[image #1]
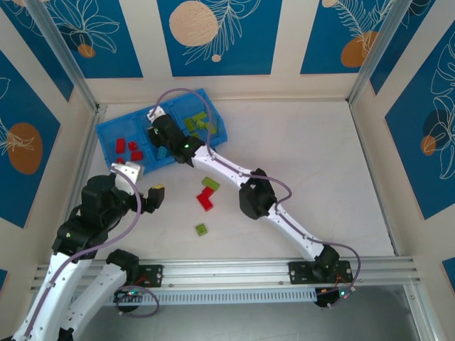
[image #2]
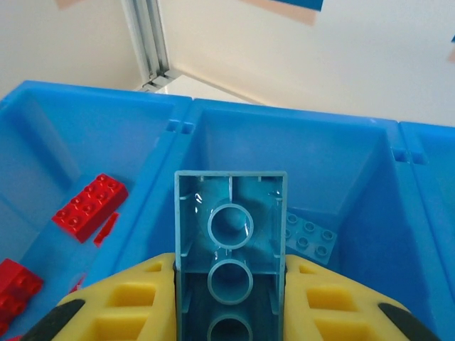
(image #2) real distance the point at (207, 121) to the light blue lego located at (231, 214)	0.14 m.
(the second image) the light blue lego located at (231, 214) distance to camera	0.08 m.
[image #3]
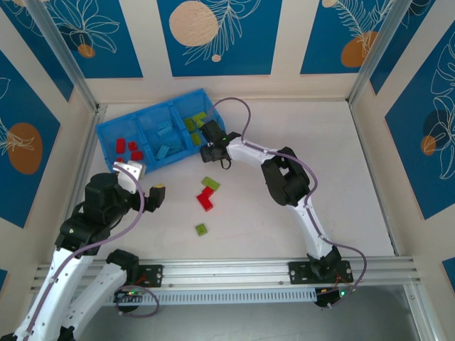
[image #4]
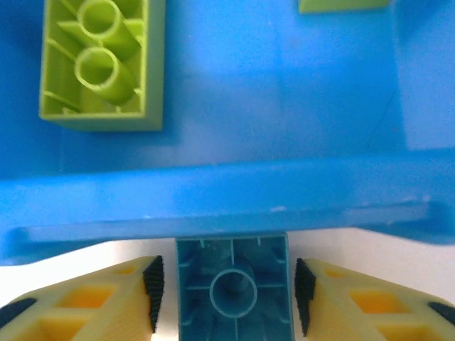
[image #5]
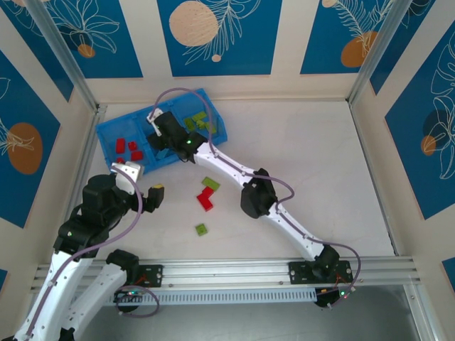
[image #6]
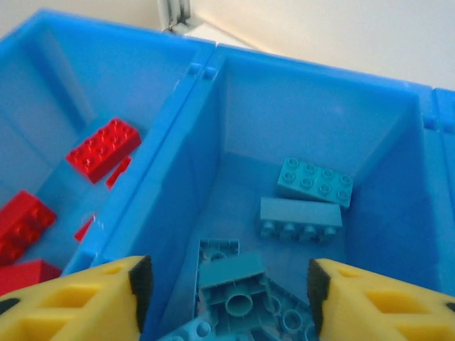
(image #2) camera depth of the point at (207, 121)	0.22 m.
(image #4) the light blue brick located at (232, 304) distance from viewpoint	0.08 m.
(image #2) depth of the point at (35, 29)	0.33 m.
